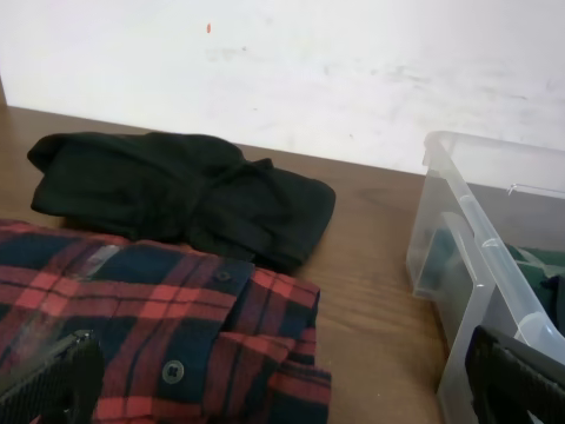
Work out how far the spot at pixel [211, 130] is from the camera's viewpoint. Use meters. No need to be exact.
The spot at pixel [211, 130] sits 0.61 m from the camera.

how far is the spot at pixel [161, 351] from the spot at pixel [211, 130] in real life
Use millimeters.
The Euclidean distance from the spot at pixel [211, 130] to the spot at pixel [161, 351] measures 469 mm.

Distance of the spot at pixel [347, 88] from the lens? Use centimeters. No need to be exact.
The camera sees the spot at pixel [347, 88] at a depth of 55 cm.

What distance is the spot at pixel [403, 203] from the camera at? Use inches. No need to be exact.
The spot at pixel [403, 203] has a depth from the camera of 21 in.

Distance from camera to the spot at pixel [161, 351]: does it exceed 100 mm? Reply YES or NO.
YES

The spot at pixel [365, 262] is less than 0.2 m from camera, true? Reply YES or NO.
NO

